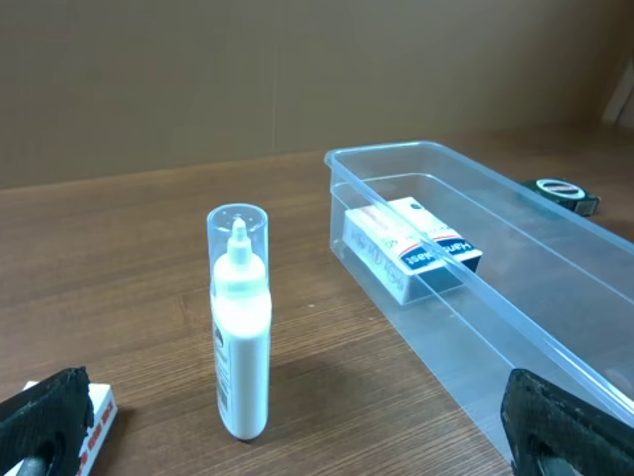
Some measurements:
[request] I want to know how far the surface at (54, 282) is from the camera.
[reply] approx. 36.5 cm
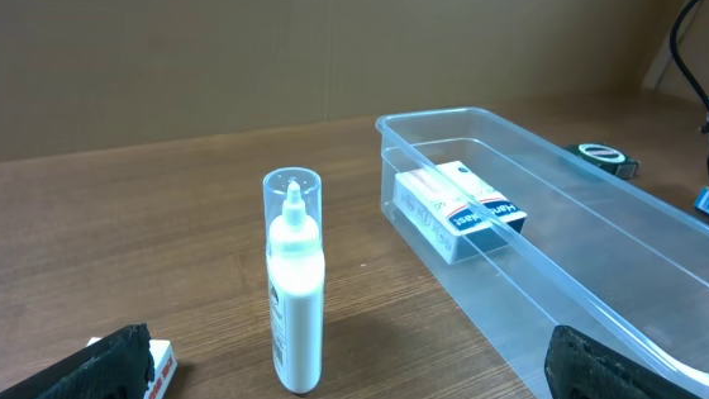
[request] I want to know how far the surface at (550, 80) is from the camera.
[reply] approx. 80.5 cm
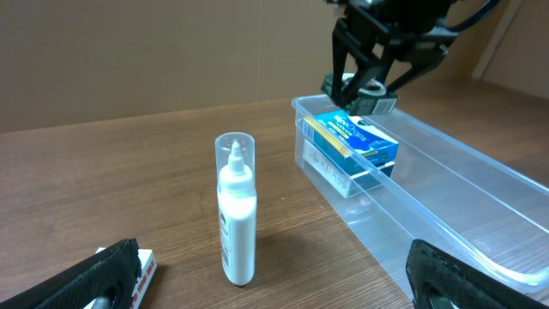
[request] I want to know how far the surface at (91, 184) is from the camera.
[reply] approx. 36.9 cm
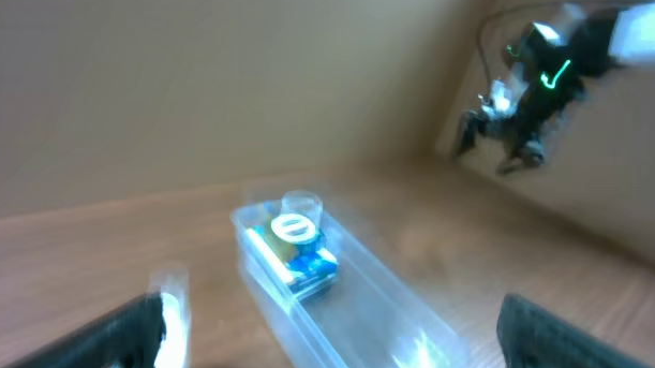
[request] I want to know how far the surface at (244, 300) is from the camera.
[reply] approx. 45.4 cm
